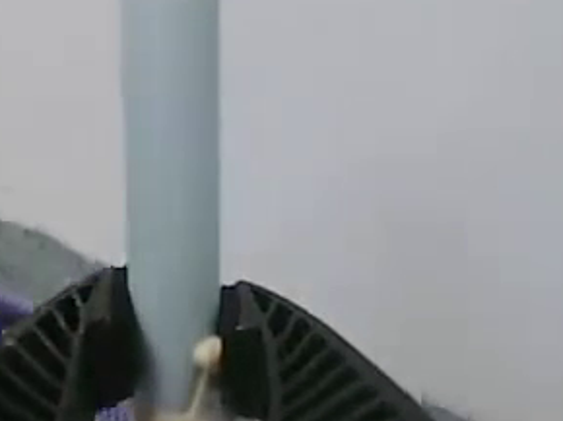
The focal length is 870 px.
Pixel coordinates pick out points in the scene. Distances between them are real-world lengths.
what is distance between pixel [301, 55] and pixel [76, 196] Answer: 6.8 in
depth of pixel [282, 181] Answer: 18.9 in
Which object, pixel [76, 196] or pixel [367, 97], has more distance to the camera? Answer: pixel [76, 196]
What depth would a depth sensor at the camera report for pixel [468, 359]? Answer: 18.8 in
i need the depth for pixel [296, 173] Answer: 18.7 in
